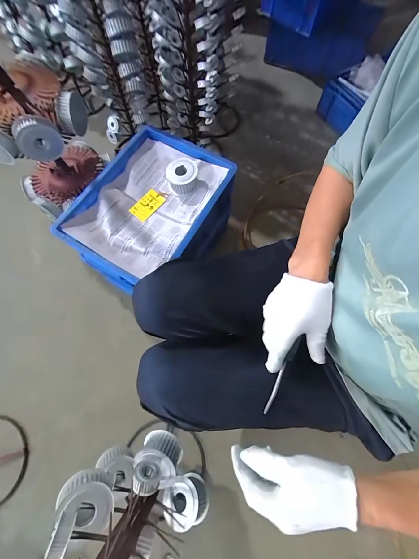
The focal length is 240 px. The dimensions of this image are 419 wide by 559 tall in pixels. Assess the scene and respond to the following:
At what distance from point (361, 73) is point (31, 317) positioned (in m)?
1.48

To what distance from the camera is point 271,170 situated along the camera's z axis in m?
1.02

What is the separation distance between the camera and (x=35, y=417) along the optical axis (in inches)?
26.17

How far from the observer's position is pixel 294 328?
1.091ft

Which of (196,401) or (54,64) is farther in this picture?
(54,64)

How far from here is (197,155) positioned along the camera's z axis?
661mm

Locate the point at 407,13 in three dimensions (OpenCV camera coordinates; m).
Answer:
(1.163, -1.561, 1.411)

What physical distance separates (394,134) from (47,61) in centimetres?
119.6

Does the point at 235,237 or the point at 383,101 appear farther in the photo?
the point at 235,237

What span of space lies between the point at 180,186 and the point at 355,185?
0.42m

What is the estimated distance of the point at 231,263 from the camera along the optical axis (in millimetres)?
445

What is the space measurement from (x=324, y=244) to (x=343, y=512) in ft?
0.99

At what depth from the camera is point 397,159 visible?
9.00 inches

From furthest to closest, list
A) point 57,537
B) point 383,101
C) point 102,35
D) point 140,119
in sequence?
point 140,119, point 102,35, point 57,537, point 383,101

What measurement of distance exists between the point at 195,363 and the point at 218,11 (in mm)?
897

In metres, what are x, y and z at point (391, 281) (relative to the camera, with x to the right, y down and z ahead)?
(0.182, 0.002, 0.240)

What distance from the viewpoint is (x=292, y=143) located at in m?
1.04

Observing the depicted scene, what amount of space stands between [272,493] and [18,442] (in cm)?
72.2

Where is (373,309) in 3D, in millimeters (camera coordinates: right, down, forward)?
(180, 33, 265)

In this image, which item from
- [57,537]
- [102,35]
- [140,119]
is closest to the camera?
[57,537]

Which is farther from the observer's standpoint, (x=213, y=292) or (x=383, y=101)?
(x=213, y=292)

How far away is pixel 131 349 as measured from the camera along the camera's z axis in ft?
2.30

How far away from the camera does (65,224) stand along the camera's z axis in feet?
1.85
